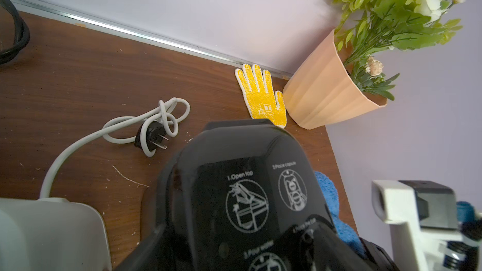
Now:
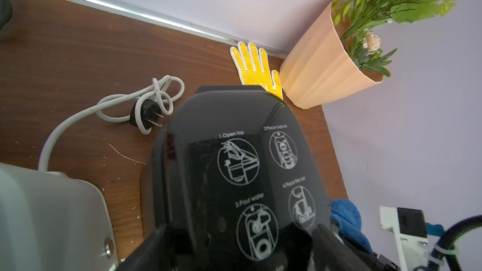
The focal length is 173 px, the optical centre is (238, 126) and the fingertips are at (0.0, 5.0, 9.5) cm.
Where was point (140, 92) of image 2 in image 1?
[147, 115]
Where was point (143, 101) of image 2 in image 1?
[149, 123]
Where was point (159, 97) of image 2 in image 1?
[164, 119]
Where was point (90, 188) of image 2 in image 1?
[90, 213]
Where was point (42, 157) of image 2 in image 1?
[46, 182]
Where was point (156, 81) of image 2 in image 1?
[162, 103]
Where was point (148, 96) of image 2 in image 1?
[154, 118]
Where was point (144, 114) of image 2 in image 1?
[149, 137]
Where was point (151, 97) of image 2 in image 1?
[157, 119]
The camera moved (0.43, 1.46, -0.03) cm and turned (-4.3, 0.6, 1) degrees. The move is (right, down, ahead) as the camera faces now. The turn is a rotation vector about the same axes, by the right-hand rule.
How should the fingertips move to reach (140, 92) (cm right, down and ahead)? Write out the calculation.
Match in image 1: (147, 115)
Lens distortion: small, but non-square pixels can throw off triangulation
Depth ≈ 26.2 cm
Right of the camera ≈ -15.0 cm
Down from the camera ≈ -4.8 cm
Offset = (right, down, depth) - fingertips = (-15.0, -4.8, 26.2) - (0.0, 5.0, 9.5) = (-15.0, -9.8, 16.7) cm
Would closing now pinch that exact spot? no
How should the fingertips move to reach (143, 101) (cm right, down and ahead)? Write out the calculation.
Match in image 1: (149, 123)
Lens distortion: small, but non-square pixels can throw off triangulation
Depth ≈ 25.6 cm
Right of the camera ≈ -14.1 cm
Down from the camera ≈ -3.5 cm
Offset = (right, down, depth) - fingertips = (-14.1, -3.5, 25.6) - (0.0, 5.0, 9.5) = (-14.1, -8.5, 16.1) cm
Would closing now pinch that exact spot? no
